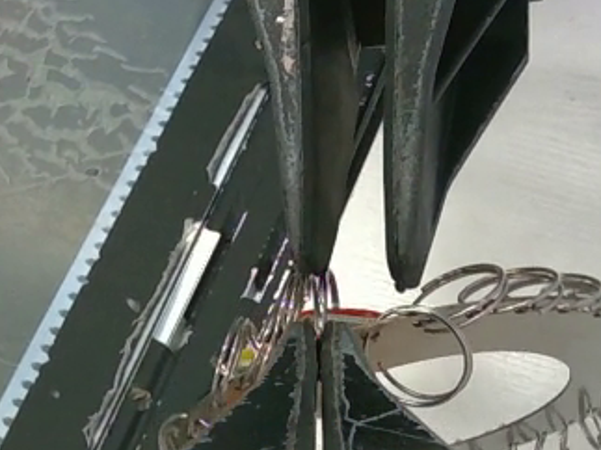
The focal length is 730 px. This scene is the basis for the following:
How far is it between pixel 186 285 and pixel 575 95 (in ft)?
0.793

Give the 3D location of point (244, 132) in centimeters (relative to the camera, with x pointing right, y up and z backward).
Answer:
(-3.3, 5.5, -44.0)

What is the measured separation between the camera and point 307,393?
101 millimetres

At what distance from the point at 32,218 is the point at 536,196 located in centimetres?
29.6

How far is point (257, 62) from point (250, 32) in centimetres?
2.5

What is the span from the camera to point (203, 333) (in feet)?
1.283

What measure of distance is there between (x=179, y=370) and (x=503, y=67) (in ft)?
0.861

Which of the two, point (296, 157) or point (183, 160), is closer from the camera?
point (296, 157)

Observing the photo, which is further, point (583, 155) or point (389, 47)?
point (583, 155)

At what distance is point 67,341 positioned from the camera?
405 mm

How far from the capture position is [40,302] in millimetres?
421

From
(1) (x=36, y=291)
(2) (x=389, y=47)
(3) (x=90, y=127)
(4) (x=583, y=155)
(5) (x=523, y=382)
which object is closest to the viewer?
(2) (x=389, y=47)

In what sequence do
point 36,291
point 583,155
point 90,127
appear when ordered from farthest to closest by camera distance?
point 90,127
point 36,291
point 583,155

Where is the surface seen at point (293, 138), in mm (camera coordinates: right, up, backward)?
(-1, 17, -146)

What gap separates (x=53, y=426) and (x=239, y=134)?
7.66 inches

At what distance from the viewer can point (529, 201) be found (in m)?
0.383

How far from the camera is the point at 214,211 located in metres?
0.422

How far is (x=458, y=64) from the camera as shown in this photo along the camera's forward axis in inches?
6.07

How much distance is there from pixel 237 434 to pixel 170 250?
0.336m

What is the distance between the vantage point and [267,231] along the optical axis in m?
0.410

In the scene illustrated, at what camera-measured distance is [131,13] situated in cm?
50.5

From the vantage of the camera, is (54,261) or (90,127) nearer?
(54,261)

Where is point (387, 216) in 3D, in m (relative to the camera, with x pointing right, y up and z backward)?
(0.017, 0.002, -0.144)
